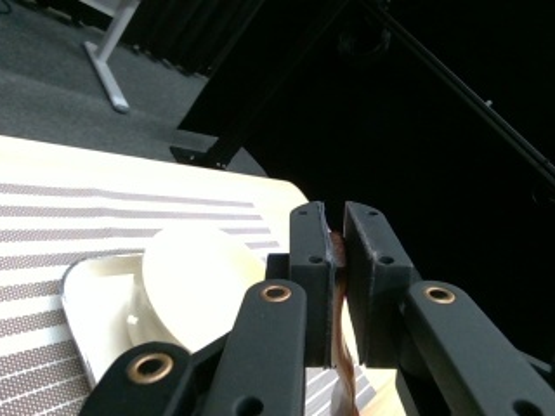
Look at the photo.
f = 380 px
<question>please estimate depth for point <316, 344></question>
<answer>8.2 cm.</answer>
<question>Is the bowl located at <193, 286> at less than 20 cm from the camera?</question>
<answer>No.</answer>
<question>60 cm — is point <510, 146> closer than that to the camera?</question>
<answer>No.</answer>
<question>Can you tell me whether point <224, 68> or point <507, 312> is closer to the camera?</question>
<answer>Point <507, 312>.</answer>
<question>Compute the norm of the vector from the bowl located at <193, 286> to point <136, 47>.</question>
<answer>253.2 cm.</answer>
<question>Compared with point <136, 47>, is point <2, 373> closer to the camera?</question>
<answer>Yes.</answer>
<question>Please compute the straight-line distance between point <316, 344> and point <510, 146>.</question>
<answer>128.9 cm.</answer>
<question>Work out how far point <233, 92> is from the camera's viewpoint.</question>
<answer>164.0 cm.</answer>
